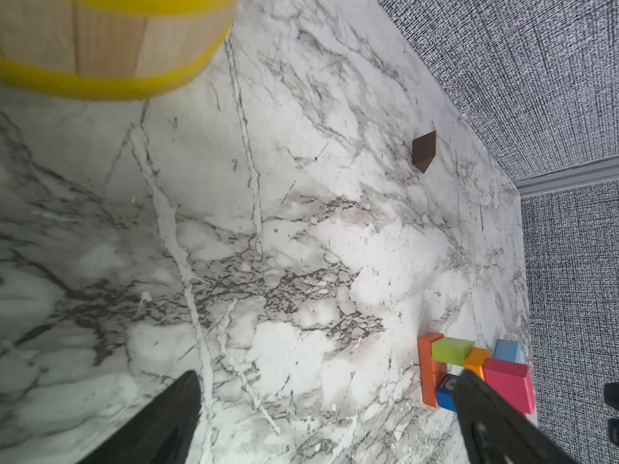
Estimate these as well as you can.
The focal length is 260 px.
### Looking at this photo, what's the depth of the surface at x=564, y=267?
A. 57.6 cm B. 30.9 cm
A

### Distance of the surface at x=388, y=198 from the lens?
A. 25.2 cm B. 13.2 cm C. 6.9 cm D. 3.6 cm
A

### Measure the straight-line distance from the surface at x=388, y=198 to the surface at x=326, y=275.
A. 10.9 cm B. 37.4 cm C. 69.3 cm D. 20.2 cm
A

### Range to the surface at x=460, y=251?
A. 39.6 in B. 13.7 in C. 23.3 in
B

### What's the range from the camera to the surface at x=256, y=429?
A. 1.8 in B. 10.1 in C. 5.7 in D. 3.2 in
C

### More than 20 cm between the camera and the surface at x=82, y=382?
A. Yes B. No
B

